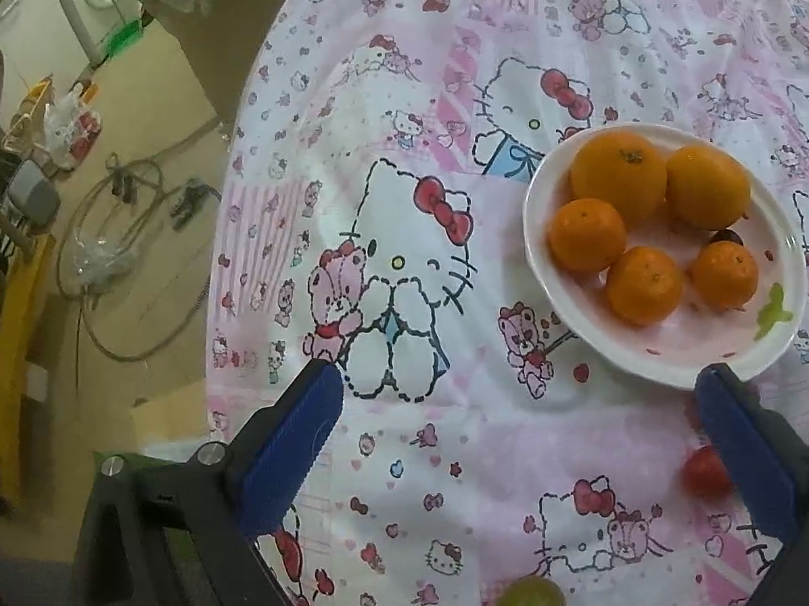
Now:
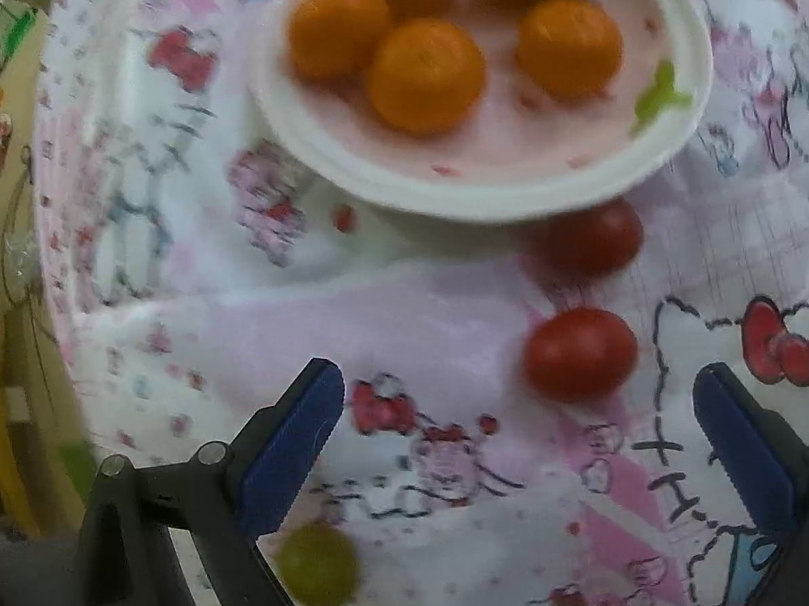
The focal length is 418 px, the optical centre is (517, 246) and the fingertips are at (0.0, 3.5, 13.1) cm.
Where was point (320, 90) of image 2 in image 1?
[567, 277]
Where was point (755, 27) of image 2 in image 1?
out of view
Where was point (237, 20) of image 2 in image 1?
[482, 188]
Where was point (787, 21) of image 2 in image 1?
out of view
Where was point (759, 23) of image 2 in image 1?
out of view
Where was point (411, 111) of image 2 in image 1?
[640, 311]
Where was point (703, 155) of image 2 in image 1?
[793, 350]
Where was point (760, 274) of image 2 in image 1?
out of view
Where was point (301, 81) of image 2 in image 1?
[557, 269]
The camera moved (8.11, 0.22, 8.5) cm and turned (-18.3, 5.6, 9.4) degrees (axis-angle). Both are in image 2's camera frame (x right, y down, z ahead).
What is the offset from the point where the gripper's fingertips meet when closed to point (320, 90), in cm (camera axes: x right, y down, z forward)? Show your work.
Match in image 1: (567, 277)
Lens distortion: too large to triangulate
Depth by eye ≈ 14.3 cm
Right of the camera ≈ -7.7 cm
Down from the camera ≈ -6.1 cm
From the fingertips = (right, down, depth) − fingertips = (-7.7, -6.1, 14.3) − (0.0, 3.5, 13.1) = (-7.7, -9.6, 1.2) cm
Between the fingers? no
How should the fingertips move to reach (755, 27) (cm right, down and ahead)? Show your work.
Match in image 1: out of view, so can't triangulate
Depth by eye ≈ 17.7 cm
Right of the camera ≈ 12.9 cm
Down from the camera ≈ -11.9 cm
From the fingertips = (right, down, depth) − fingertips = (12.9, -11.9, 17.7) − (0.0, 3.5, 13.1) = (12.9, -15.4, 4.6) cm
Between the fingers? no
